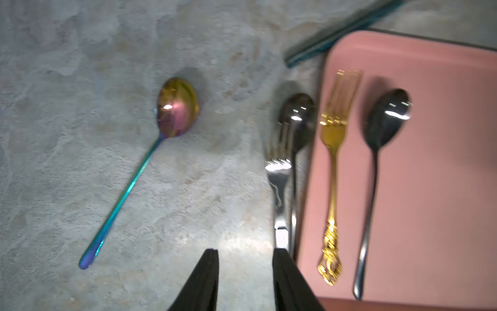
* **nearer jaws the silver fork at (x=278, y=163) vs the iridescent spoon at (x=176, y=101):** the silver fork
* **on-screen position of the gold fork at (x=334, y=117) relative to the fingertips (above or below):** above
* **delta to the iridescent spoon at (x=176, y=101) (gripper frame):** 60 mm left, 60 mm up, 91 mm forward
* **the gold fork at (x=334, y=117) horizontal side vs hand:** right
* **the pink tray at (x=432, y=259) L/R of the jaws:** right
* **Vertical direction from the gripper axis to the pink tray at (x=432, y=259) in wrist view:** down
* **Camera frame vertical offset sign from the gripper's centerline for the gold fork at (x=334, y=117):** up
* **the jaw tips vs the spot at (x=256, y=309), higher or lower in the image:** higher
